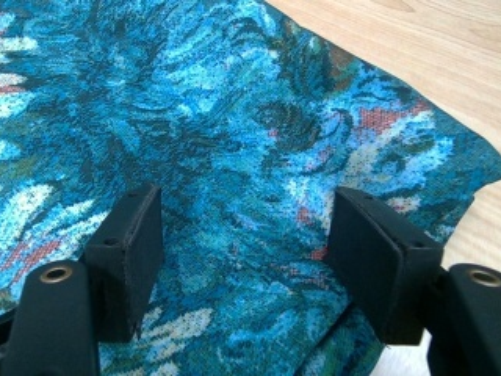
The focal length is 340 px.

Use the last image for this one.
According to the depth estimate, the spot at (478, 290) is 6.0 cm from the camera.
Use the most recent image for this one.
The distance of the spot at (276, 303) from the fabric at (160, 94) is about 7.3 cm.
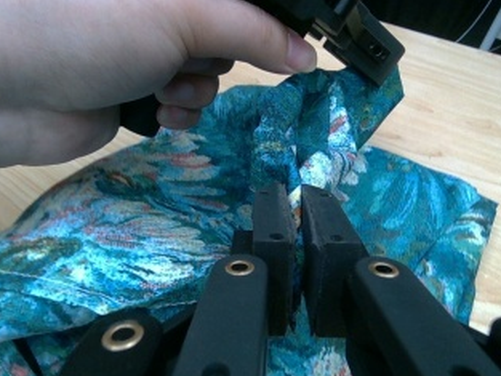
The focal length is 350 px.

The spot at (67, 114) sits 12.4 cm from the camera.
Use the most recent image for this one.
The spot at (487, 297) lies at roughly 17.7 cm from the camera.
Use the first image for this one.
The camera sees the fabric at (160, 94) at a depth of 10.8 cm.
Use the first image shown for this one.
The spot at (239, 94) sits 10.4 cm from the camera.
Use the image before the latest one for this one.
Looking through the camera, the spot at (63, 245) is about 8.3 cm away.
